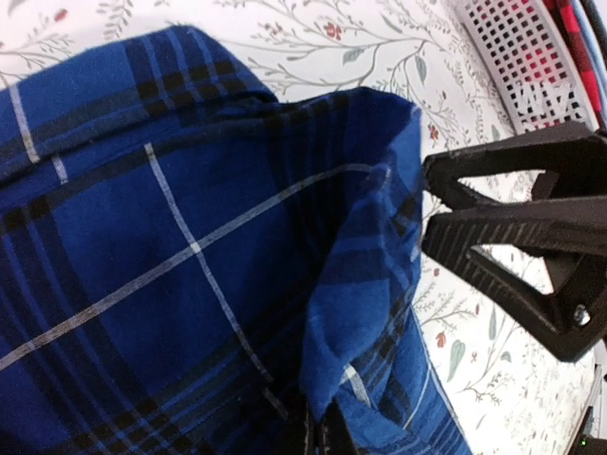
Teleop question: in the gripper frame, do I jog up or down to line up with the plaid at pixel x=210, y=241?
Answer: up
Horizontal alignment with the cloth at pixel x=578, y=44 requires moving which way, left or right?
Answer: right
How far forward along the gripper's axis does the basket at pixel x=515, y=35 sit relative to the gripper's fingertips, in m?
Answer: 0.266 metres
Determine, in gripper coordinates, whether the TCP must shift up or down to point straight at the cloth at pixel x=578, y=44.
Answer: up
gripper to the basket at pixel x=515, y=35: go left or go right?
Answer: right
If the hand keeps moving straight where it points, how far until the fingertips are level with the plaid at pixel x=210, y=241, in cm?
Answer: 4.8 centimetres
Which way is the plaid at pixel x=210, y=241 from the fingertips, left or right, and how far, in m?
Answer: 0.040 metres left
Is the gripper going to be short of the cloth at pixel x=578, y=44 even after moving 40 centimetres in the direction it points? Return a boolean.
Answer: false
